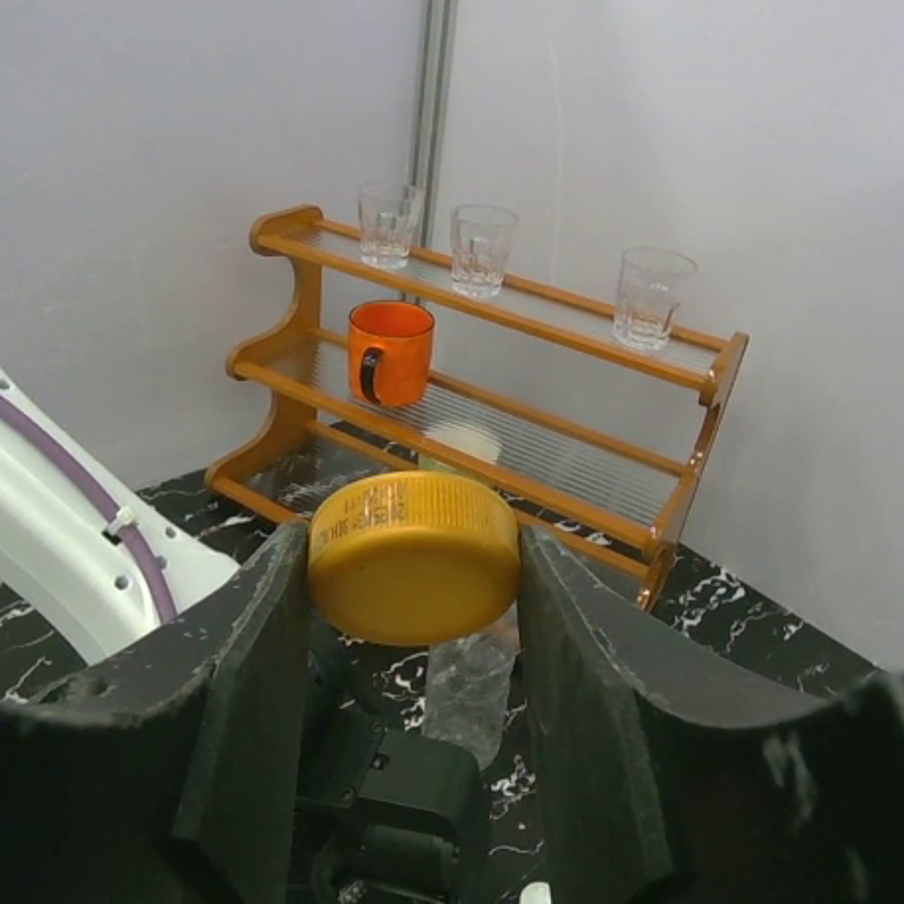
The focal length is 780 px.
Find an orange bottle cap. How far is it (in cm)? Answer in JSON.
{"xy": [415, 555], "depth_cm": 12.4}
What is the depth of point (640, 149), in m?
0.796
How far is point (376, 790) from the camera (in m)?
0.328
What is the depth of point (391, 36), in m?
0.911
